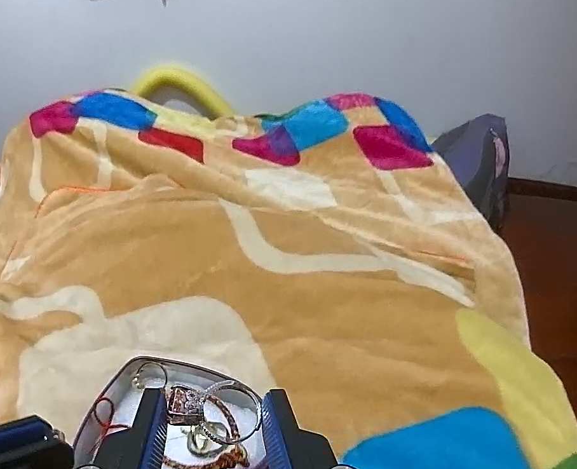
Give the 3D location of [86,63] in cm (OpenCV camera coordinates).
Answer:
(-70.5, -67.8, 124.0)

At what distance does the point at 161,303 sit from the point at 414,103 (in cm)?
137.6

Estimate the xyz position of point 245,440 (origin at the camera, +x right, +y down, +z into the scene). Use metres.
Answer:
(-0.017, 0.090, 0.156)

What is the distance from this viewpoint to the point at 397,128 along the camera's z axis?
2.088 ft

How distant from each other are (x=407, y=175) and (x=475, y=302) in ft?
0.788

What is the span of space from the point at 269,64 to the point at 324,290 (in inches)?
47.85

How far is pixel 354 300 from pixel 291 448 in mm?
186

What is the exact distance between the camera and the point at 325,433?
18.6 centimetres

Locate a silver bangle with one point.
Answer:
(228, 416)

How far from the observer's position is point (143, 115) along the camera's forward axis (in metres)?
0.652

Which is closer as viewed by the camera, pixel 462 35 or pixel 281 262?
pixel 281 262

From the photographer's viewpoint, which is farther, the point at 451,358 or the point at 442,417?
the point at 451,358

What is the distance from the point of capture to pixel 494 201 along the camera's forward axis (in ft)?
4.068

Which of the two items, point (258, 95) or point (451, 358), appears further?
point (258, 95)

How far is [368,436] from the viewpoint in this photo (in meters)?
0.183

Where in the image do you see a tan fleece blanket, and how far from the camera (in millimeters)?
(222, 267), 280 millimeters

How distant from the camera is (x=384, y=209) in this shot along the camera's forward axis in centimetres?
51.8

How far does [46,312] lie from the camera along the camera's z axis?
0.255 m

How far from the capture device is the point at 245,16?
1.197m
